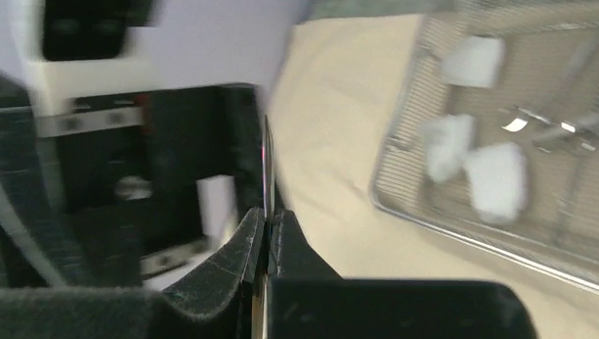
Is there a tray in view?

Yes, on the right.

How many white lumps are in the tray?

There are three white lumps in the tray.

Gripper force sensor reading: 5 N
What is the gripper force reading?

5 N

Work out how far the surface at (174, 22) is from the camera's viewpoint. Roughly is fine.

28 inches

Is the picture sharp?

No, the picture is blurry.

